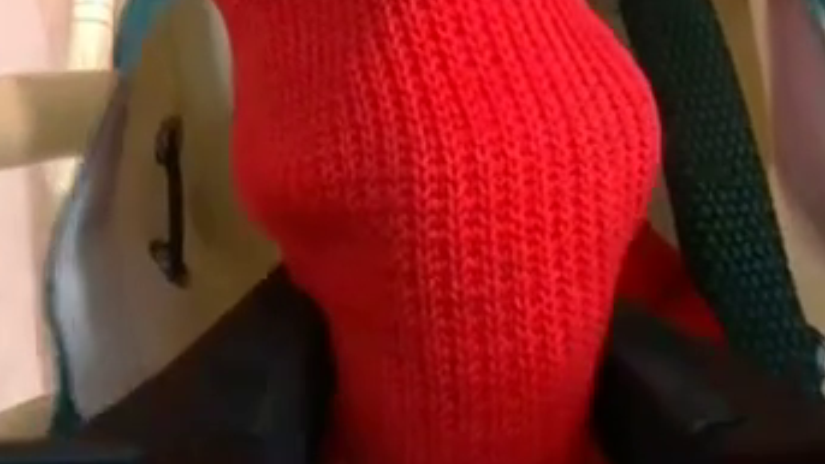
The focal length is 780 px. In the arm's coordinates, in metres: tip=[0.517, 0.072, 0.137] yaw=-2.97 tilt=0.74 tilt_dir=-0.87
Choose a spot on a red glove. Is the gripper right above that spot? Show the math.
Red glove: at (417, 63)
Where the gripper would land: (436, 269)
Error right in the image ~ 0.013 m (as if seen from straight overhead; perspective puts the point's pixel left of the landing spot)
Error up in the image ~ 0.015 m
Image right, in the arm's axes = (cos(yaw), sin(yaw)) = (cos(-2.97), sin(-2.97)) = (-0.985, -0.171)
Image up, in the arm's axes = (-sin(yaw), cos(yaw)) = (0.171, -0.985)
Move = error right * image right + error up * image up = 0.013 * (-0.985, -0.171) + 0.015 * (0.171, -0.985) = (-0.010, -0.017) m
New position = tip + move = (0.517, 0.072) + (-0.010, -0.017) = (0.507, 0.055) m
Distance to move = sqrt((-0.010)**2 + (-0.017)**2) = 0.01972 m
Lined up (within 0.02 m)? 0.01972 < 0.02, so yes
